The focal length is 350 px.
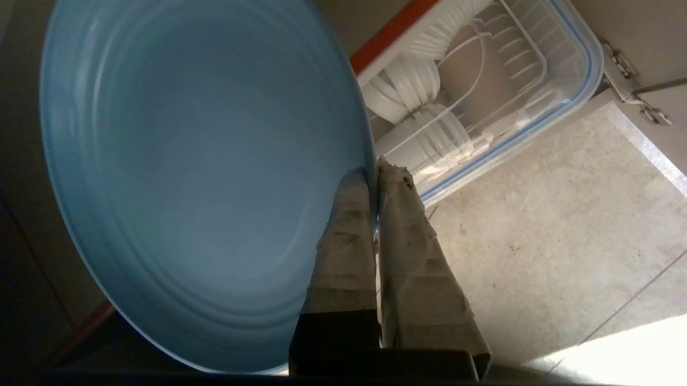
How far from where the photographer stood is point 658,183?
0.497 m

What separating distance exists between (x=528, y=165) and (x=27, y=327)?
29.26 inches

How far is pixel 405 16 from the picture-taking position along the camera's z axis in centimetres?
15.4

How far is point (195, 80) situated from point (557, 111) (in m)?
0.285

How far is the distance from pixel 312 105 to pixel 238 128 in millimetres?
46

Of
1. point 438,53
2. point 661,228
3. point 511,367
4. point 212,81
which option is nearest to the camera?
point 212,81

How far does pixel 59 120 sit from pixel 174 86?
0.194 feet

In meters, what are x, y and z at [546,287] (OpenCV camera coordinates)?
(0.352, 0.162, 0.597)

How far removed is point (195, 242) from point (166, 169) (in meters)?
0.044

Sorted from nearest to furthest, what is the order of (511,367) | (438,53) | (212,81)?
(212,81) < (438,53) < (511,367)

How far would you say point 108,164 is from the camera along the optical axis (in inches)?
7.36

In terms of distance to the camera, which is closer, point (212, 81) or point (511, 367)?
point (212, 81)

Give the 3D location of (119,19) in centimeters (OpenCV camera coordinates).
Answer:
(-10.6, -8.3, 16.0)

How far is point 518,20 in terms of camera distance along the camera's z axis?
12.04 inches

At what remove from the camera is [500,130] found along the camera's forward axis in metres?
0.318

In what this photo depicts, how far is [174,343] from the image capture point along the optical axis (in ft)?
0.575

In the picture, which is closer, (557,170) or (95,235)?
(95,235)

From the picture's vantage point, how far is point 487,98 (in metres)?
0.323

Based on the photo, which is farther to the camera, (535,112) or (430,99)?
(430,99)

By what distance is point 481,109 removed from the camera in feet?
1.074

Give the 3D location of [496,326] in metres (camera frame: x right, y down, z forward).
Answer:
(0.289, 0.252, 0.653)

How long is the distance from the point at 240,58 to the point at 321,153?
59 mm

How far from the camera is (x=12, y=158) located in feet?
1.194
